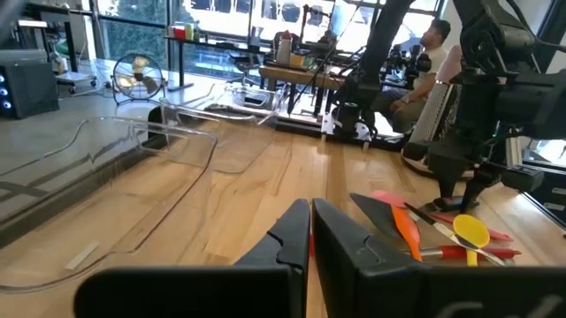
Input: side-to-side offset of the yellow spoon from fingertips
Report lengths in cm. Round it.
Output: right by 24
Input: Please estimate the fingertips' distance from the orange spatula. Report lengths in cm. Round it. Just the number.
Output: 30
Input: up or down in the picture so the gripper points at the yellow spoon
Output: down
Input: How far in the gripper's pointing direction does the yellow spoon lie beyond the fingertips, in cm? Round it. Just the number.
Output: 23
